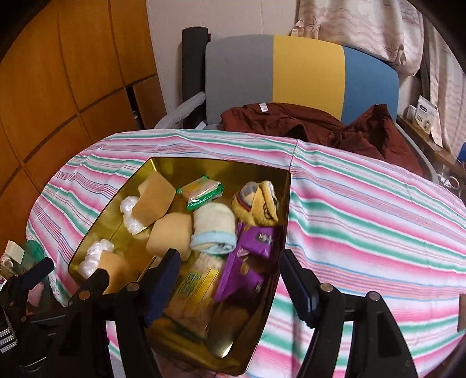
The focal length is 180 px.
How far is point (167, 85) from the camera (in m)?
1.123
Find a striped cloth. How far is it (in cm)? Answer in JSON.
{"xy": [363, 209], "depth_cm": 26.3}
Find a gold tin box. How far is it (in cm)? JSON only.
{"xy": [162, 163], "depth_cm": 33.5}
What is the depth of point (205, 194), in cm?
23.8
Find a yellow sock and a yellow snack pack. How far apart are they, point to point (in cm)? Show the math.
Yellow sock: pixel (259, 203), depth ~ 22.7 cm
Yellow snack pack: pixel (203, 189), depth ~ 24.5 cm
Offset across the image ~ 7.6 cm
Depth offset = 24.5 - 22.7 = 1.8 cm
Distance = sqrt(offset across the image**2 + depth offset**2) = sqrt(7.6**2 + 1.8**2) = 7.8 cm
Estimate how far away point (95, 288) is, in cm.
9.4
